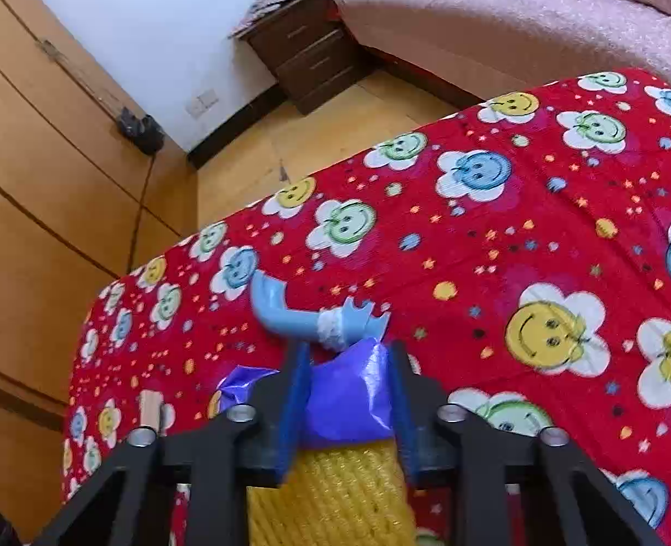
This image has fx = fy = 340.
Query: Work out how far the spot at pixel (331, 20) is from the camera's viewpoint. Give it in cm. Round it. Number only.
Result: 118
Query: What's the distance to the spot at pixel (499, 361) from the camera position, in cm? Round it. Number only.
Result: 11
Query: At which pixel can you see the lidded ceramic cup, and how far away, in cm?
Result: not visible
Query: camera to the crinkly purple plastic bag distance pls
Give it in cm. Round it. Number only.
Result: 10
